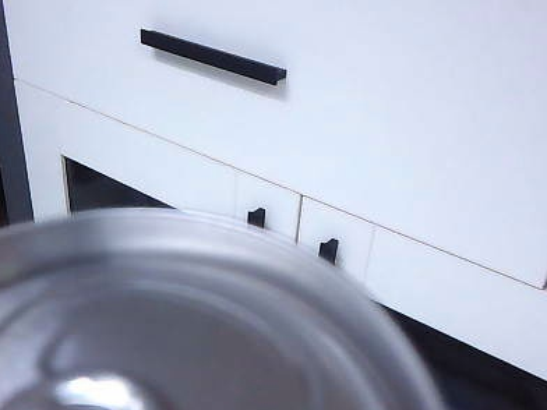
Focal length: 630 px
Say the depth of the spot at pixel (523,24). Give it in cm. Roughly 39.4 centimetres.
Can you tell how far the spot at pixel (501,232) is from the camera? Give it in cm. Estimated at 44.9 centimetres.
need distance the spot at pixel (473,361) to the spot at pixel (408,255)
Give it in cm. About 9.9 centimetres.
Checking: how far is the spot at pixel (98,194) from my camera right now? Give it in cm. Around 72.5 centimetres.
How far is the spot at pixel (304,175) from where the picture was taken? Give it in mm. The depth is 534 millimetres.
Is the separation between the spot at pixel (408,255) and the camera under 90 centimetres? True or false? true
